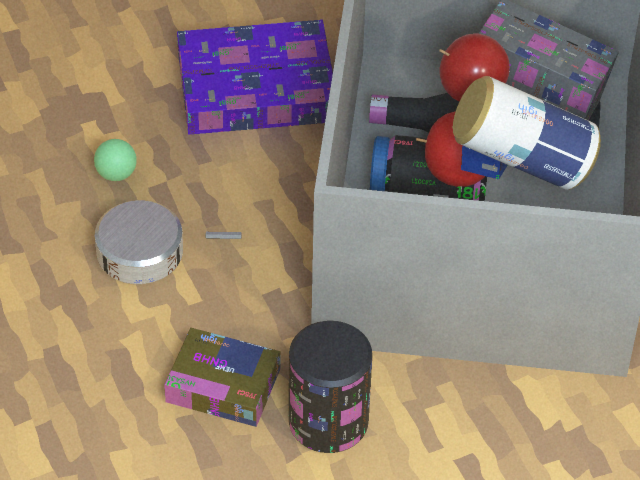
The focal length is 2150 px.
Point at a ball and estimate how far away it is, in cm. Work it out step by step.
Position in the image: (115, 160)
Endpoints: (94, 160), (136, 160)
Size in the image = 136 - 94 = 42 px
True size ≈ 4.2 cm
Depth = focal length * true size / size in the image = 2150 * 4.2 / 42 = 215.0 cm
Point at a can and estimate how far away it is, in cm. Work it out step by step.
Position in the image: (526, 133)
Endpoints: (459, 103), (594, 163)
Size in the image = sqrt((594 - 459)^2 + (163 - 103)^2) = 148 px
True size ≈ 13.4 cm
Depth = focal length * true size / size in the image = 2150 * 13.4 / 148 = 194.7 cm
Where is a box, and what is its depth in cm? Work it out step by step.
Position in the image: (551, 59)
Endpoints: (481, 30), (604, 87)
Size in the image = sqrt((604 - 481)^2 + (87 - 30)^2) = 136 px
True size ≈ 13.4 cm
Depth = focal length * true size / size in the image = 2150 * 13.4 / 136 = 211.8 cm
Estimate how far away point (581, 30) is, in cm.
222.9
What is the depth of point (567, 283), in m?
1.931
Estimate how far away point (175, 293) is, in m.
2.083
